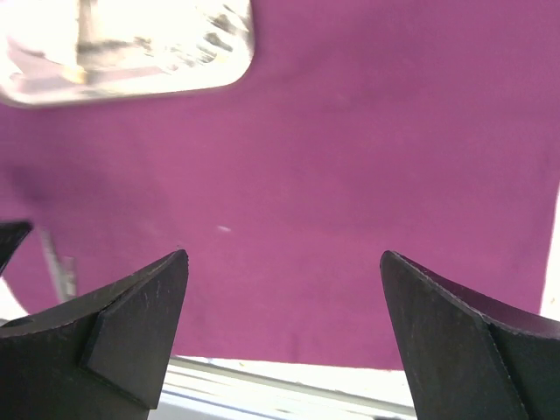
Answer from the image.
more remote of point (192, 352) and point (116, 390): point (192, 352)
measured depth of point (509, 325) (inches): 2.7
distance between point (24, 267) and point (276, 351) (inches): 13.1
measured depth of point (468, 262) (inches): 10.7
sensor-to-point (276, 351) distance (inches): 15.2
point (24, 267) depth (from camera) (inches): 16.8
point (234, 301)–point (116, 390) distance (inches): 11.0
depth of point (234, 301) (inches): 14.3
